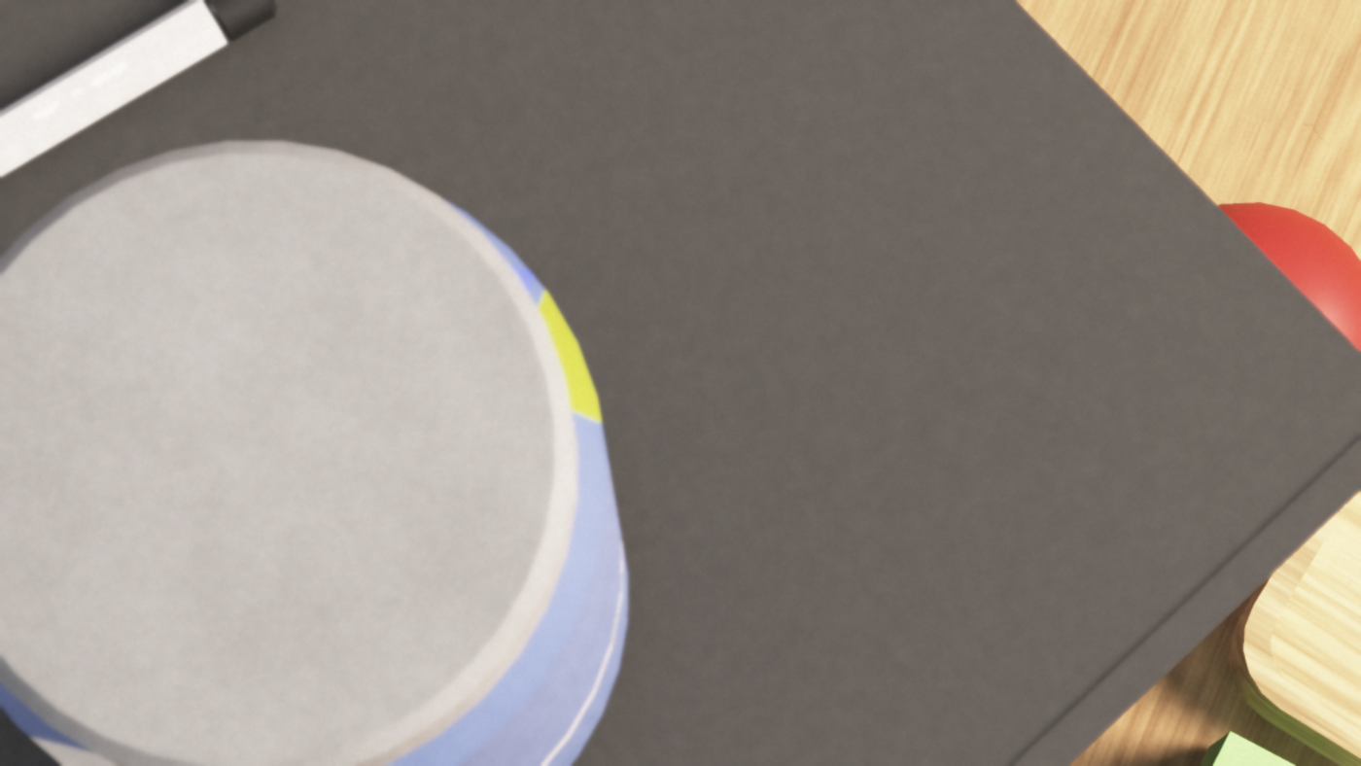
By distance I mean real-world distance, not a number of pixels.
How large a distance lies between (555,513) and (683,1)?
158 millimetres

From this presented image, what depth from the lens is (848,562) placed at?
1.702 ft

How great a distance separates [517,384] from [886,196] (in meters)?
0.14

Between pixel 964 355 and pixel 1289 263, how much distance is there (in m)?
0.27

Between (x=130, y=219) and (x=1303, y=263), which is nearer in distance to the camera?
(x=130, y=219)

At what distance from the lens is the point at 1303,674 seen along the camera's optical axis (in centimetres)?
81.4

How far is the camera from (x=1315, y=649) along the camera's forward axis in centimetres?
81.5

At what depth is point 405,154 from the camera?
531 mm

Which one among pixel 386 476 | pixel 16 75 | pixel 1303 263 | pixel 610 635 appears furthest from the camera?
pixel 1303 263

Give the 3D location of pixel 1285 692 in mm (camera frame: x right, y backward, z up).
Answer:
(135, -793, -69)

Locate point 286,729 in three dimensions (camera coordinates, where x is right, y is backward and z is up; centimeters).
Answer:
(-4.3, -39.1, -3.8)

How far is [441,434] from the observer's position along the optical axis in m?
0.40

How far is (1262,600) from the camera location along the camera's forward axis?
2.616 ft

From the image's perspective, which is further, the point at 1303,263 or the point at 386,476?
the point at 1303,263

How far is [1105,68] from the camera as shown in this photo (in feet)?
2.77

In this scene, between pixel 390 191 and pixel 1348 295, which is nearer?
pixel 390 191

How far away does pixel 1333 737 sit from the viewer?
0.79 metres

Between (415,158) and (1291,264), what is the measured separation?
0.991ft

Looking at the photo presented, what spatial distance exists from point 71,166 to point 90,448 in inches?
5.61

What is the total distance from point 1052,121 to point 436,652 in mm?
176

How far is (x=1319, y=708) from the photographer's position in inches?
31.20

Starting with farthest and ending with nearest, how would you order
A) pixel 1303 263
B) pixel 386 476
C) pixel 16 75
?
pixel 1303 263 → pixel 16 75 → pixel 386 476

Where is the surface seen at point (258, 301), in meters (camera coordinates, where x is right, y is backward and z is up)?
(-0.048, -0.400, 0.009)
